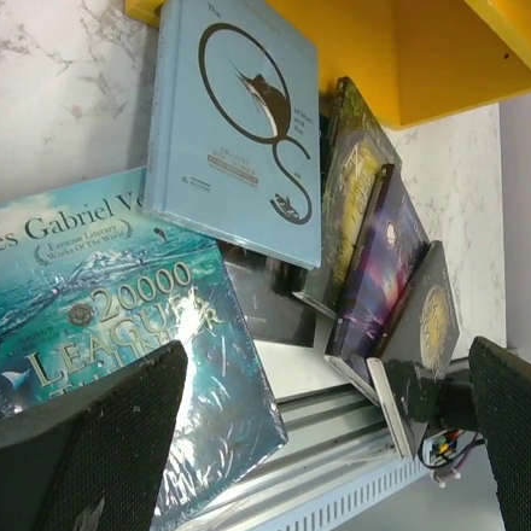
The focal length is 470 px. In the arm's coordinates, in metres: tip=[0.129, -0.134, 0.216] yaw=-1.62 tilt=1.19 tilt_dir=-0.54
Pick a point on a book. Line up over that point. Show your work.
Book: pixel (233, 133)
Going straight down, the gripper lands at: (87, 342)
Gap right in the picture ≈ 0.085 m
Gap up in the picture ≈ 0.143 m
Picture right, in the arm's axes = (cos(yaw), sin(yaw)) = (cos(-1.62), sin(-1.62)) = (-0.049, -0.999)
Picture up, in the arm's axes = (-sin(yaw), cos(yaw)) = (0.999, -0.049)
Move = gap right · picture right + gap up · picture up = 0.085 · (-0.049, -0.999) + 0.143 · (0.999, -0.049) = (0.139, -0.092) m
Target = tip + move = (0.129, -0.134) + (0.139, -0.092) = (0.268, -0.226) m
Distance to move = √(0.139² + (-0.092)²) = 0.167 m
Lined up before moving (within 0.02 m)? 0.167 ≥ 0.02, so no
